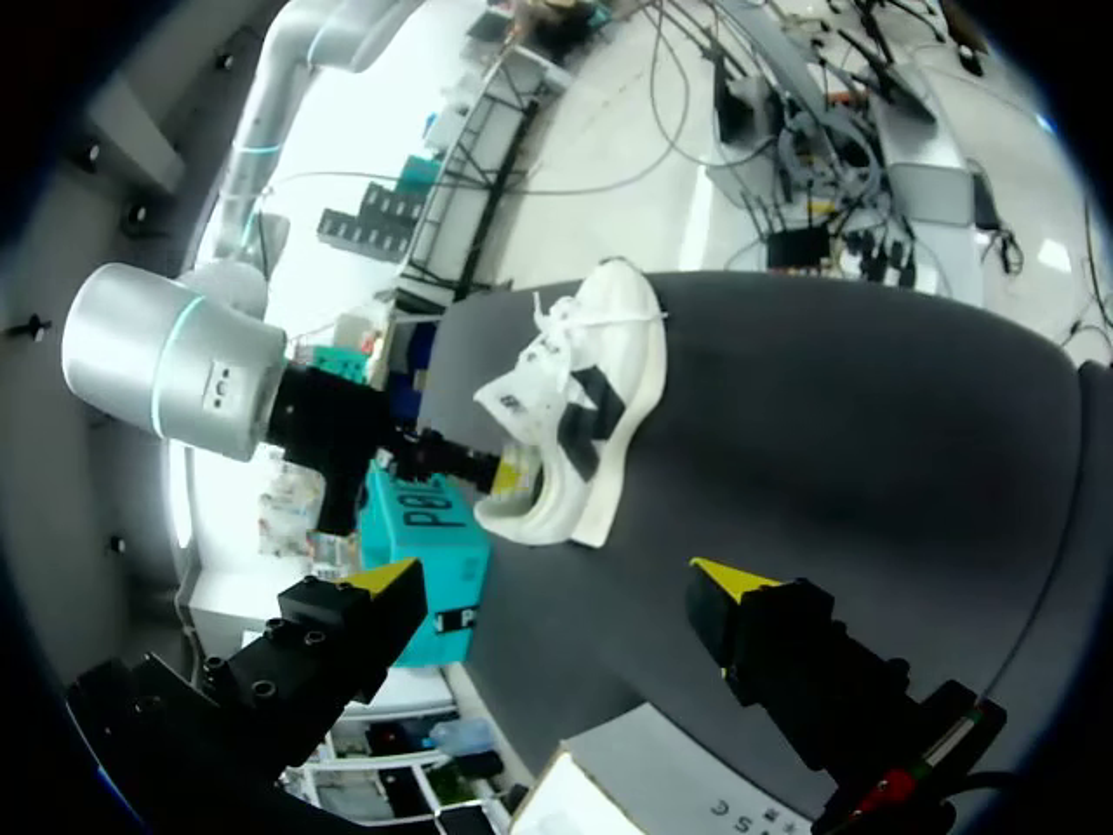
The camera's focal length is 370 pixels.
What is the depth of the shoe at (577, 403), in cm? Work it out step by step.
Real size: about 12.6 cm
Edges: (505, 376), (636, 426)
Apparent size = sqrt((636 - 505)^2 + (426 - 376)^2) = 140 px
Depth = focal length * real size / apparent size = 370 * 12.6 / 140 = 33.3 cm
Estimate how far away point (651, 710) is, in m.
0.256
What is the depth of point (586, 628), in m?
0.355
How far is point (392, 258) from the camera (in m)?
2.450
